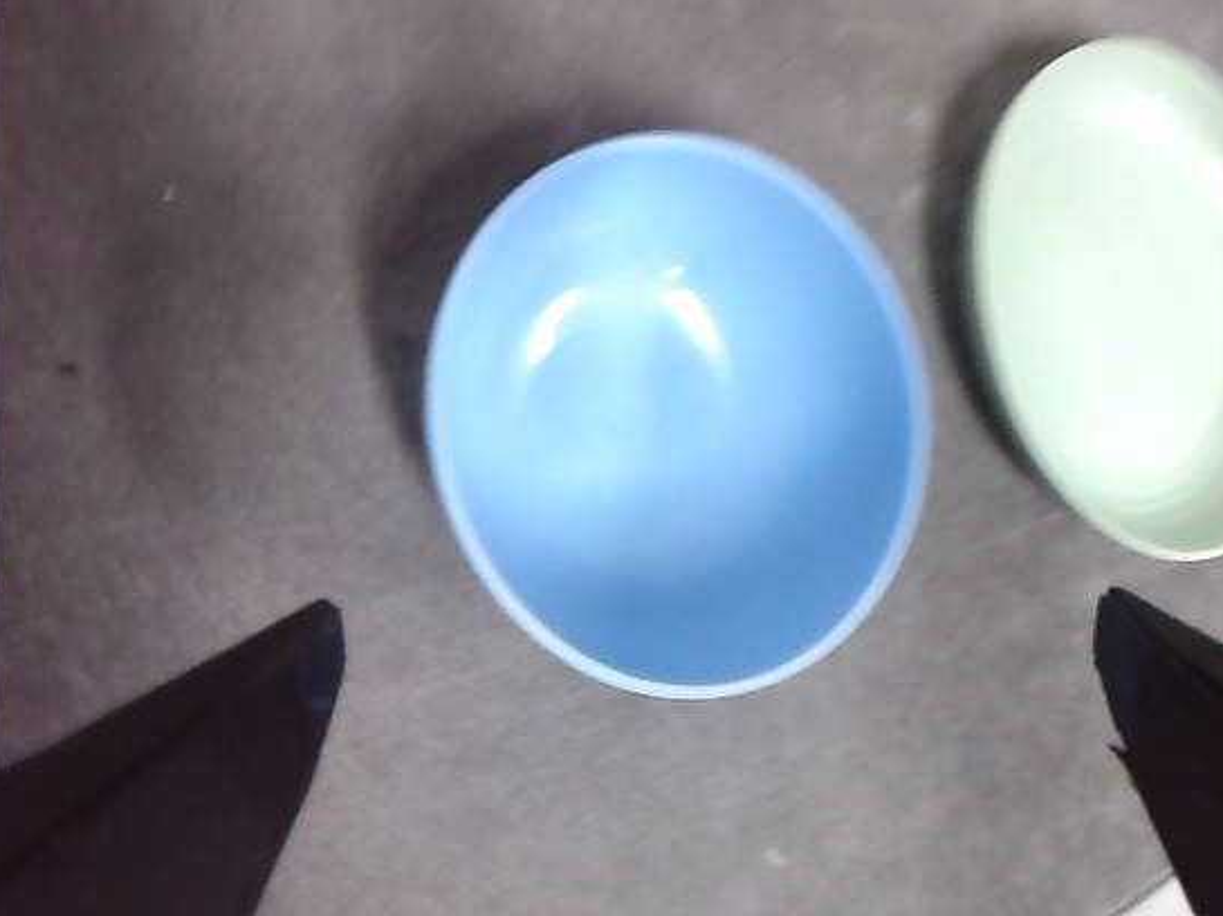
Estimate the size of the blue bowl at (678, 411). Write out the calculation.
True size ≈ 13.8 cm
Opposite edges: (552, 164), (803, 666)
Apparent size = √((803 - 552)² + (666 - 164)²) = 561 px
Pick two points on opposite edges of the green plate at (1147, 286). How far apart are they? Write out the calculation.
True size ≈ 19.9 cm
Opposite edges: (1098, 41), (1201, 558)
Apparent size = √((1201 - 1098)² + (558 - 41)²) = 527 px
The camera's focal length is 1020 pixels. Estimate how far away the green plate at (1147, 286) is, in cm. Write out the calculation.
Distance from the camera = focal length × true size / apparent size = 1020 × 19.9 / 527 = 38.5 cm
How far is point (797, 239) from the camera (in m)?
0.285
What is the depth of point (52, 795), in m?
0.080
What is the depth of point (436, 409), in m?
0.216
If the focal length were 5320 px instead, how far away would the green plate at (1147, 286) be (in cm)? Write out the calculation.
Distance from the camera = focal length × true size / apparent size = 5320 × 19.9 / 527 = 200.9 cm
